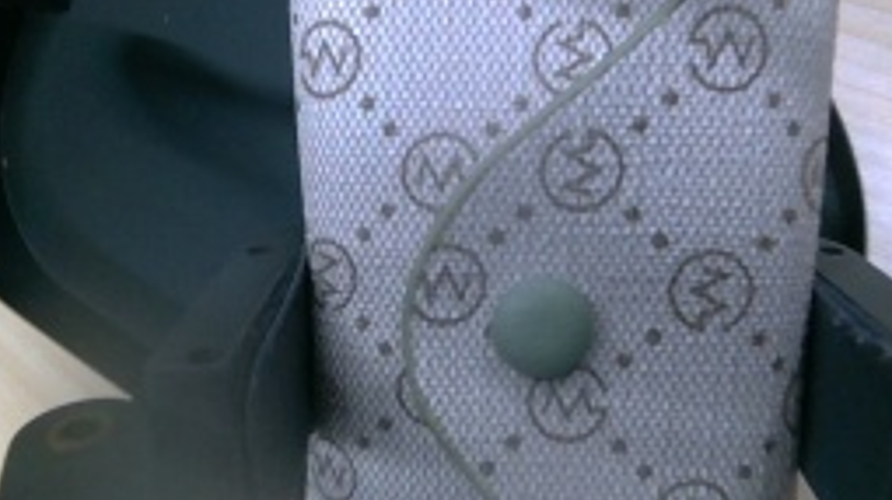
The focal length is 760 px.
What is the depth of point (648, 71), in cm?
7.2
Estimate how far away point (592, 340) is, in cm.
7.7
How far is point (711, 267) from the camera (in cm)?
7.5
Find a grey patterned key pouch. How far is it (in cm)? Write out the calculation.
Position in the image: (568, 319)
Edges: (309, 262), (813, 262)
Span in the image = 813 - 309 = 504 px
Actual span ≈ 5.3 cm
Depth = focal length * actual span / span in the image = 760 * 5.3 / 504 = 8.0 cm
